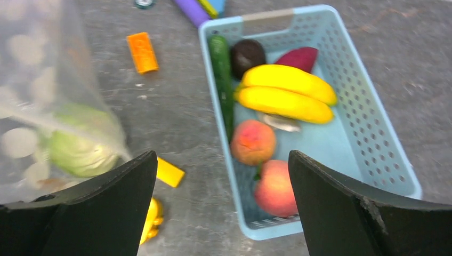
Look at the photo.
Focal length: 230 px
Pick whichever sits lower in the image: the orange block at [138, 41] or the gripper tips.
The gripper tips.
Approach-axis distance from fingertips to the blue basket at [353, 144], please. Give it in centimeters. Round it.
12 cm.
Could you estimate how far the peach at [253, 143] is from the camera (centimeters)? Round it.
29 cm.
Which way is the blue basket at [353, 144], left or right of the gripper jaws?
Right.
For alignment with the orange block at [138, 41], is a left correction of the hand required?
Yes.
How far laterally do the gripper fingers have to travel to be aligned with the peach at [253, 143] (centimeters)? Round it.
Right 4 cm.
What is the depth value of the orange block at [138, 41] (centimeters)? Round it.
38 cm.
